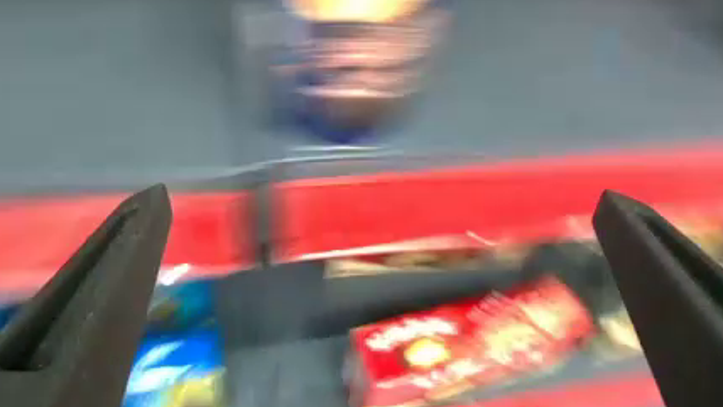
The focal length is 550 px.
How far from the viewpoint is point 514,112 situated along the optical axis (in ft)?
1.04

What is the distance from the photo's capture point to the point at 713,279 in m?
0.10

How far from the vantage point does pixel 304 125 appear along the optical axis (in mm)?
270

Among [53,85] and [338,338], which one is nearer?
[53,85]

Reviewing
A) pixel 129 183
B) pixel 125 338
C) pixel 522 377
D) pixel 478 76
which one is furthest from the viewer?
pixel 522 377

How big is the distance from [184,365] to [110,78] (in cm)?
35.6

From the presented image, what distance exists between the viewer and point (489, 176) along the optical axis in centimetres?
29.6

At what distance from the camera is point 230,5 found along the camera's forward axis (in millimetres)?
341

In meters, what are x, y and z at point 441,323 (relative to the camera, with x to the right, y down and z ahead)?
(0.092, 0.139, 0.632)

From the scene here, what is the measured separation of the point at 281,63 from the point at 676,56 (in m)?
0.27

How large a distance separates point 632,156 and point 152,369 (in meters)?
0.48

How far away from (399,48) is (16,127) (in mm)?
188

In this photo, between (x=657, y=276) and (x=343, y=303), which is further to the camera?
(x=343, y=303)

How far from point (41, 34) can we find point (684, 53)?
39.9 cm

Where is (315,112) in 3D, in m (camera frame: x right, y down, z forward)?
(-0.022, -0.043, 0.261)

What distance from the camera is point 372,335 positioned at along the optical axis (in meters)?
0.62

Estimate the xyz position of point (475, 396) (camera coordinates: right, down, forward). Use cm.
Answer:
(15.0, 25.4, 71.8)

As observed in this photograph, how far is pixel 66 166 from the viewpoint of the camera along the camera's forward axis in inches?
9.98

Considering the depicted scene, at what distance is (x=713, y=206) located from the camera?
1.131 feet

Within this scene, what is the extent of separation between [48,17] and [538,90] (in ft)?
0.95

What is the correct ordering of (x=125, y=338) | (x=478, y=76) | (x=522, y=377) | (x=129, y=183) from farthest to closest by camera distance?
1. (x=522, y=377)
2. (x=478, y=76)
3. (x=129, y=183)
4. (x=125, y=338)

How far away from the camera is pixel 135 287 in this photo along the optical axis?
102mm
